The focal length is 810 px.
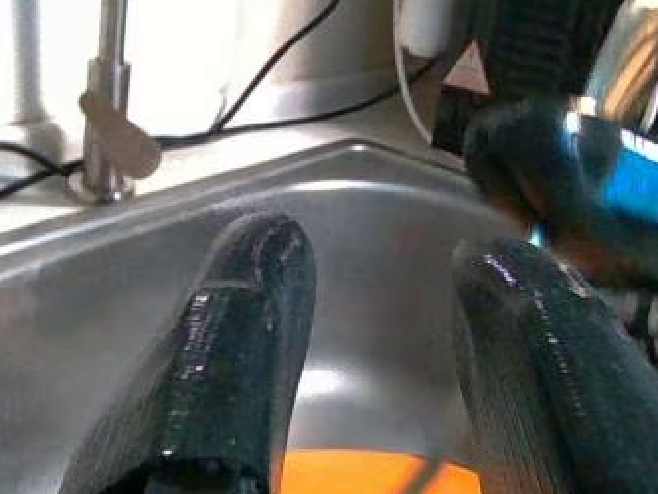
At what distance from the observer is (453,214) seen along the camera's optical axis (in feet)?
2.021

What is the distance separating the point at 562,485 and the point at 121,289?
1.502ft

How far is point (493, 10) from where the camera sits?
0.637m

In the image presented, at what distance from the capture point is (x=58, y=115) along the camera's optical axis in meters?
0.536

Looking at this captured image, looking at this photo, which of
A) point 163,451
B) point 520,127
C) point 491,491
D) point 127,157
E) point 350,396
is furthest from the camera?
point 350,396

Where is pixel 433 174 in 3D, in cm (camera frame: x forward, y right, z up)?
(65.1, 8.6, 5.9)

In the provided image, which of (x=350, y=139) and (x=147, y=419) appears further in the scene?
(x=350, y=139)

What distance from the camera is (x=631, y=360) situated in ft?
0.231

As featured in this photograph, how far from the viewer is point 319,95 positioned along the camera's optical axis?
76.2 cm

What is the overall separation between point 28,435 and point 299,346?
0.426 meters

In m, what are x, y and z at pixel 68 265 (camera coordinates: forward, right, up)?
(0.457, -0.151, -0.011)

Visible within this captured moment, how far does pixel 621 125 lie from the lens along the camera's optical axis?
0.162 metres

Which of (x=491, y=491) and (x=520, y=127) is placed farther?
(x=520, y=127)

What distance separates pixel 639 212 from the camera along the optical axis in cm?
16.4

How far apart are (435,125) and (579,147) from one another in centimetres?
54.8

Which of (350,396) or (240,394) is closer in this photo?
(240,394)

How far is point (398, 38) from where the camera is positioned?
719mm

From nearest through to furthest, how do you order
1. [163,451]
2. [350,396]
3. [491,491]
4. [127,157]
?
[163,451] → [491,491] → [127,157] → [350,396]

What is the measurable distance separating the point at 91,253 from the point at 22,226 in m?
0.045

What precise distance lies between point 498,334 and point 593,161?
0.282 ft

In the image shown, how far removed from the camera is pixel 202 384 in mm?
65

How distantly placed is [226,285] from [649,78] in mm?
144

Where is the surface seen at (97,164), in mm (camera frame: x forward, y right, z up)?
(493, -145, 51)
